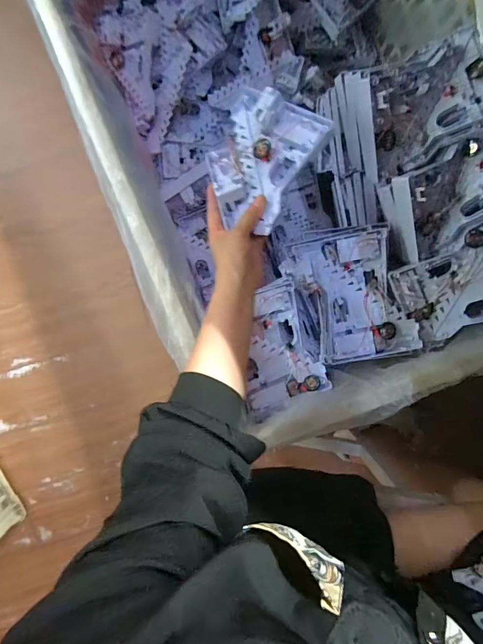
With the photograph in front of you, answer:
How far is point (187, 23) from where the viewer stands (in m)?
0.650

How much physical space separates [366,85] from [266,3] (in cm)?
34.7

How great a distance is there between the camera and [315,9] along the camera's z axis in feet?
2.341

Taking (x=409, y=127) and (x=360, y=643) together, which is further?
(x=409, y=127)

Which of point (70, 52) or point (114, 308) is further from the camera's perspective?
point (114, 308)

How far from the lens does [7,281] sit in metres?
0.902

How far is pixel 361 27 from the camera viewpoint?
2.471 feet

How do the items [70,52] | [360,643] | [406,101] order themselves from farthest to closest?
[406,101]
[70,52]
[360,643]

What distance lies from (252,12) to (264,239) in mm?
408

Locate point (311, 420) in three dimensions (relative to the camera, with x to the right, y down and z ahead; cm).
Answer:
(9.6, 13.5, 50.2)

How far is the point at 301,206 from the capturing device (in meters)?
0.816

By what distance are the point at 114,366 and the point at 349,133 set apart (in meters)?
0.708

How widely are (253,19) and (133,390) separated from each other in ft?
2.652

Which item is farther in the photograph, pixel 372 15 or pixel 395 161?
pixel 372 15

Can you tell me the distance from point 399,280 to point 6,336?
90.5 centimetres

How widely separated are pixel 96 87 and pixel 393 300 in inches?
20.11

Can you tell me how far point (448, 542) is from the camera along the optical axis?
17.05 inches

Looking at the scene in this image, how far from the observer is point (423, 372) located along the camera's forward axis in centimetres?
51.3

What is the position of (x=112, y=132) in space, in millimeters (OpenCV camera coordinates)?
(-171, -252, 485)

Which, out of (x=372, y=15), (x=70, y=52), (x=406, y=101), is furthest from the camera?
(x=372, y=15)

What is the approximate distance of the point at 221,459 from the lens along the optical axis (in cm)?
33.6

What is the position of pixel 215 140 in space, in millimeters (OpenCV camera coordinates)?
(-51, -362, 726)

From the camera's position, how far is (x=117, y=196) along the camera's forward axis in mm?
479
